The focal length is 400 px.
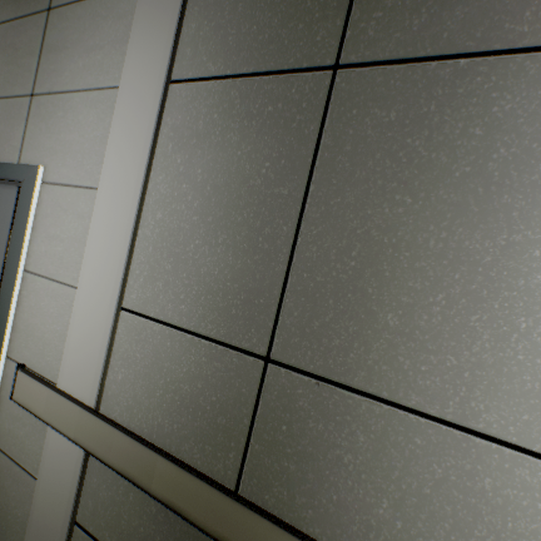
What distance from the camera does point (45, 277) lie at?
203cm

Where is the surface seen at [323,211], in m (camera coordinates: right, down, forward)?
(0.17, -0.19, 1.34)

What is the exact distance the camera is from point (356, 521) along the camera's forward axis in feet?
3.75

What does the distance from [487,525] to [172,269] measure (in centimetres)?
131

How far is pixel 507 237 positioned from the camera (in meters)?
1.08

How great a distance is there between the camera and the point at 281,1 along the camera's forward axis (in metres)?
1.54

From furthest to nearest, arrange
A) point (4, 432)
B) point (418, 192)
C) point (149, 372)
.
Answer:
point (4, 432) → point (149, 372) → point (418, 192)

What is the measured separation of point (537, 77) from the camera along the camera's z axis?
3.61 ft

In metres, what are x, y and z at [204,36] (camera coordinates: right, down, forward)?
(-0.28, -0.95, 1.70)

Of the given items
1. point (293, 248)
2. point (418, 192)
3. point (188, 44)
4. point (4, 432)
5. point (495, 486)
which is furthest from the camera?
point (4, 432)

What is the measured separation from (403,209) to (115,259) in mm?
1212

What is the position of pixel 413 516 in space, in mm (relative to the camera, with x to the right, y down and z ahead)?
(391, 677, 1076)

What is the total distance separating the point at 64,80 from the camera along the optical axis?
7.09 feet

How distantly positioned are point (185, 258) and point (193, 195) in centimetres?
25

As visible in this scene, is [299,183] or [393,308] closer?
[393,308]

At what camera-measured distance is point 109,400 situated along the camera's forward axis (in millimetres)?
1701

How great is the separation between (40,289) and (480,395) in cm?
203

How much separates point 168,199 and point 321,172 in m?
0.68

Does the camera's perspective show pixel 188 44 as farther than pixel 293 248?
Yes

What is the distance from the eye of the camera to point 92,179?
194 centimetres

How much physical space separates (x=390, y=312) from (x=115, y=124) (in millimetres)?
1494

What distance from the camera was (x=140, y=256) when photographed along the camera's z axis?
5.64 ft

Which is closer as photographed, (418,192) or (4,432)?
(418,192)
